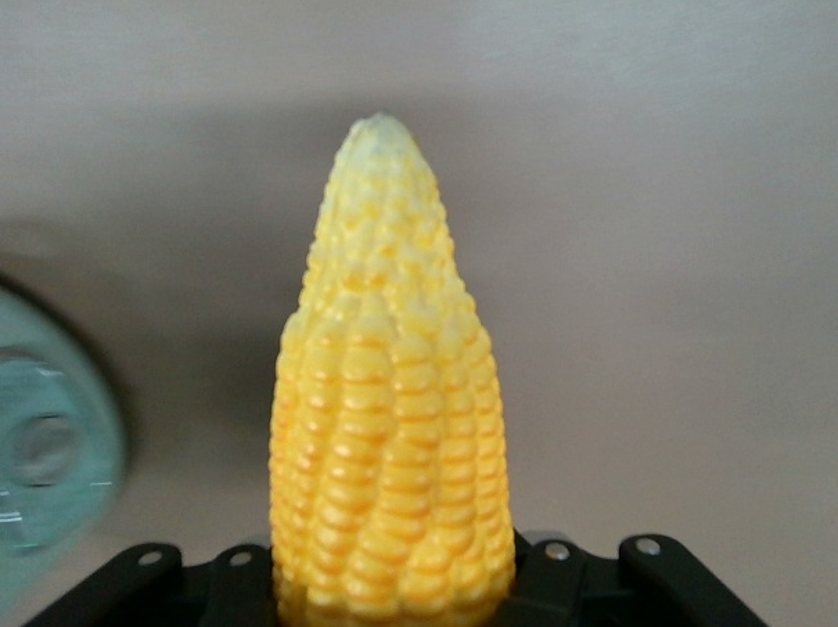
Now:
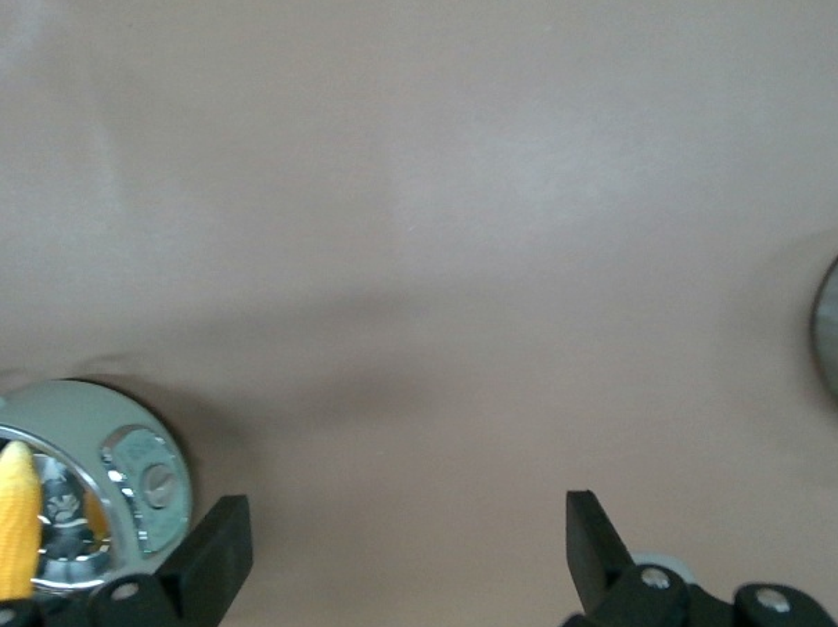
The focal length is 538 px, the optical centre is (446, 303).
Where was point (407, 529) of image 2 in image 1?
hidden
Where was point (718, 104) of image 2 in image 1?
out of view
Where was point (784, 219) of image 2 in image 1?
out of view
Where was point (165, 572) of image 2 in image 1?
on the gripper
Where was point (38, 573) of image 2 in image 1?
out of view
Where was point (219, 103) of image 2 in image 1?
out of view
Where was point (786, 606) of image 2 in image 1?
on the gripper
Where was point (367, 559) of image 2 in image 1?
hidden
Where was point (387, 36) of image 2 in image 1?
out of view
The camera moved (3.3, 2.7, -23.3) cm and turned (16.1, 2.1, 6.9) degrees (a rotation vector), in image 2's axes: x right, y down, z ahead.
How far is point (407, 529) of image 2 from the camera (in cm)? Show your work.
In image 1: hidden, so can't triangulate
Depth by eye ≈ 58.7 cm
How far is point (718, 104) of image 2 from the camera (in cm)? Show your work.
In image 1: out of view, so can't triangulate
Depth by eye ≈ 51.7 cm
